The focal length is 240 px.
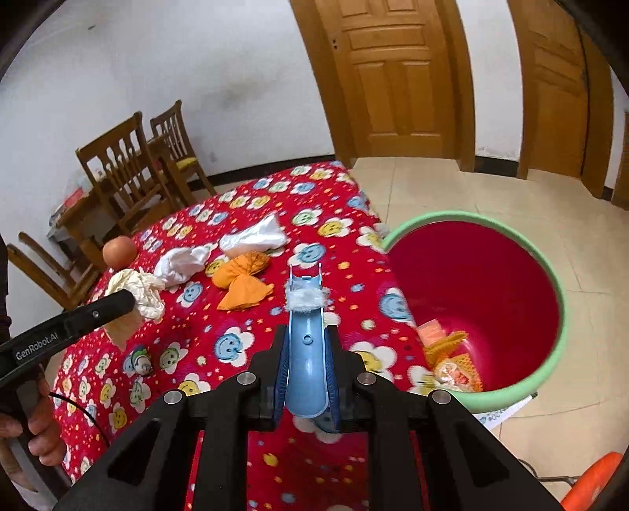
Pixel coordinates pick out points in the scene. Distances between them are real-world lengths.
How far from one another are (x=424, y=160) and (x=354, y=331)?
5.712 feet

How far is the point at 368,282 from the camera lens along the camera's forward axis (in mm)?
204

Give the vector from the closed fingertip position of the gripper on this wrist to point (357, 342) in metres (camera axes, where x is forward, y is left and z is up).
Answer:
(0.041, -0.034, -0.018)

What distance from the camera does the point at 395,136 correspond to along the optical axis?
149.7 cm

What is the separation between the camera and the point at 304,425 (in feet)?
0.444

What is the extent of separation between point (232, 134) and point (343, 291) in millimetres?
1955

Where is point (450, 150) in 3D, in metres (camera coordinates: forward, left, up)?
(1.401, -1.029, 0.864)

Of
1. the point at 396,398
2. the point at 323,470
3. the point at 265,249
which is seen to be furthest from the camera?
the point at 265,249

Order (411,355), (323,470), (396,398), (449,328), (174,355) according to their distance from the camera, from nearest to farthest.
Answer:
(396,398), (323,470), (411,355), (174,355), (449,328)

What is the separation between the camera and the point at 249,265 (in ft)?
0.772

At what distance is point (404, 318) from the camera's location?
6.90 inches

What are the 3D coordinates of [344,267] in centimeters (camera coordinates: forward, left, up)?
(22.3, -3.3, 0.1)

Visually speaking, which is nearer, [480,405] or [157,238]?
[480,405]

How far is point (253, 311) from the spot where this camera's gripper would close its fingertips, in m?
0.102

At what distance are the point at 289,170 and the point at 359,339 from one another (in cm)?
35.9

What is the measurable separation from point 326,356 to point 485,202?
1411 mm

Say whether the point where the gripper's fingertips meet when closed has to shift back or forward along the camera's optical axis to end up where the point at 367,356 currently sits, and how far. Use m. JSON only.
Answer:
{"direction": "forward", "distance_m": 0.032}

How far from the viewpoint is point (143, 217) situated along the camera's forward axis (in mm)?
1012

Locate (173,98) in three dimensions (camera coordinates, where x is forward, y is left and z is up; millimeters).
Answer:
(1474, 1185, 1487)

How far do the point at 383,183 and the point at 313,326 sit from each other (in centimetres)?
146.5

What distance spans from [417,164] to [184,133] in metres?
1.677

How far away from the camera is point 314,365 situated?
0.105m

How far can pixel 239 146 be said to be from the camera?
1.758 meters

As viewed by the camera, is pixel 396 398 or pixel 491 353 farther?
pixel 491 353

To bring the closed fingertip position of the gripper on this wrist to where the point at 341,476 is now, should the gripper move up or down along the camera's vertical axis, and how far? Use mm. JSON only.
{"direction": "down", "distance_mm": 86}

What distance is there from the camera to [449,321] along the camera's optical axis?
37.8 cm
